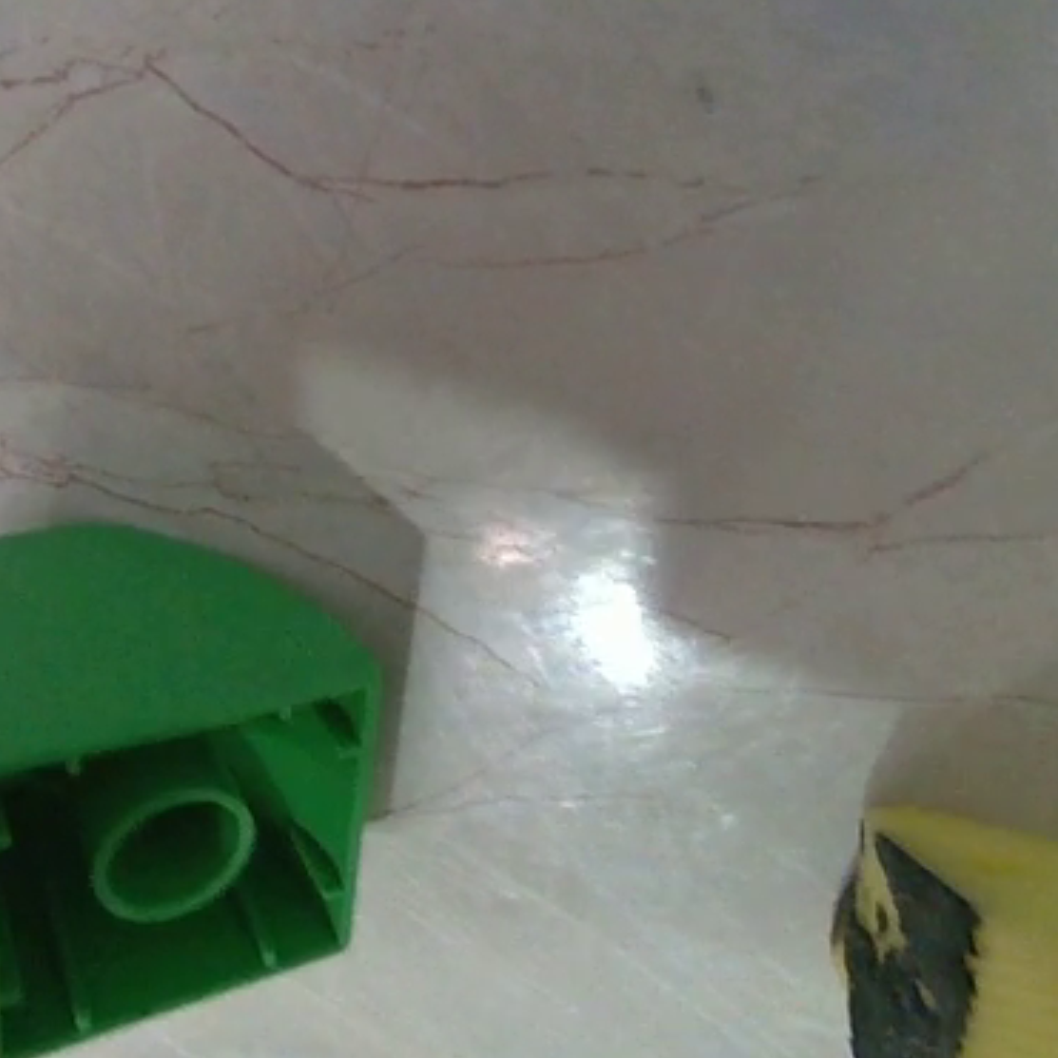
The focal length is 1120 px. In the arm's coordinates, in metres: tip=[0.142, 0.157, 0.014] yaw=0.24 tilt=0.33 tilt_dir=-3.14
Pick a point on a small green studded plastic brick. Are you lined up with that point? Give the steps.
Small green studded plastic brick: at (161, 717)
Spot straight below the gripper: (389, 856)
Error right in the image ≈ -0.013 m
Error up in the image ≈ 0.020 m
Image right, in the arm's axes = (cos(yaw), sin(yaw)) = (cos(0.24), sin(0.24)) = (0.971, 0.238)
Image up, in the arm's axes = (-sin(yaw), cos(yaw)) = (-0.238, 0.971)
Move = error right × image right + error up × image up = -0.013 × (0.971, 0.238) + 0.020 × (-0.238, 0.971) = (-0.017, 0.016) m
New position = tip + move = (0.142, 0.157) + (-0.017, 0.016) = (0.125, 0.173) m
Distance to move = √((-0.017)² + 0.016²) = 0.023 m
Lined up (within 0.02 m)? 0.023 ≥ 0.02, so no
